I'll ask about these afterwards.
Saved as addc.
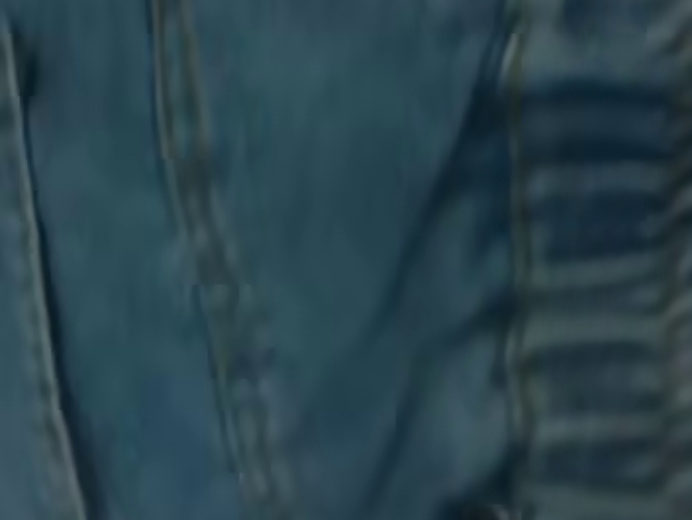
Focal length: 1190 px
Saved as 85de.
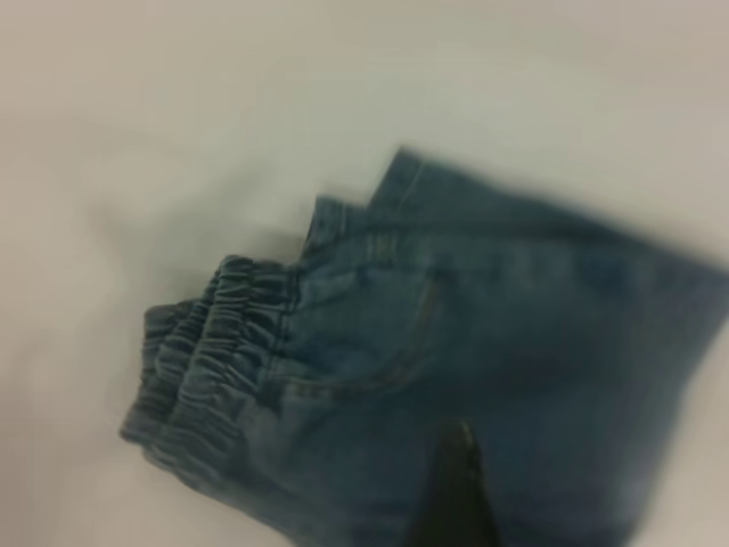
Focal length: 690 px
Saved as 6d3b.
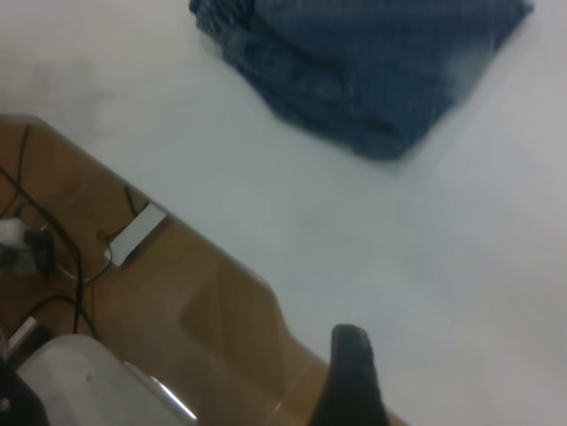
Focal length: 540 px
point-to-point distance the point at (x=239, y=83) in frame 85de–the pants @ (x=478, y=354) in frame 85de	21.7 centimeters
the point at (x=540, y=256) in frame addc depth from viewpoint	18.6 centimeters
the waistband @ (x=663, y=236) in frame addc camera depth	17.9 centimeters
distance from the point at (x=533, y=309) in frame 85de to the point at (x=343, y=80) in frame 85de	17.8 centimeters
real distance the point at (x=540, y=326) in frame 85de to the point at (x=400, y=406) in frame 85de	9.2 centimeters
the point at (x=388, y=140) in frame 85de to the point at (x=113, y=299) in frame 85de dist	19.2 centimeters
